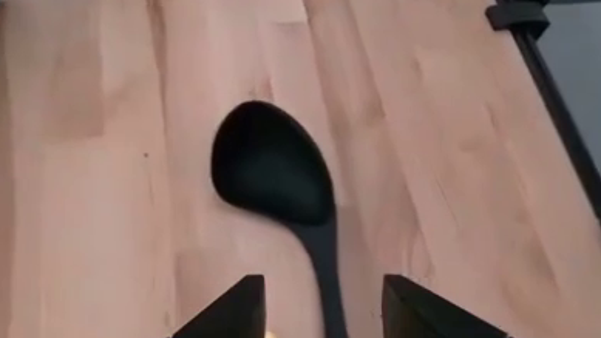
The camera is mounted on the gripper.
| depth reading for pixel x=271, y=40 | 0.462 meters |
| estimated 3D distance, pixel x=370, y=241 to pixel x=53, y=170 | 0.245 meters |
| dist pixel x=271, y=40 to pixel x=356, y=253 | 0.212 meters |
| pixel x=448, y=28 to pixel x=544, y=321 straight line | 0.283 meters |
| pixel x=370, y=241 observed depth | 0.376 meters |
